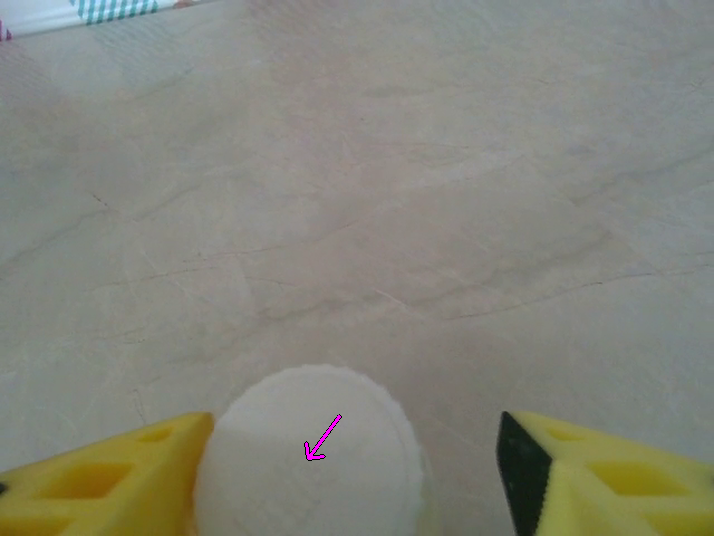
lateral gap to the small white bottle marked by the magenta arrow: 9 millimeters to the left
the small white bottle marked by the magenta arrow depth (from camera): 74 millimeters
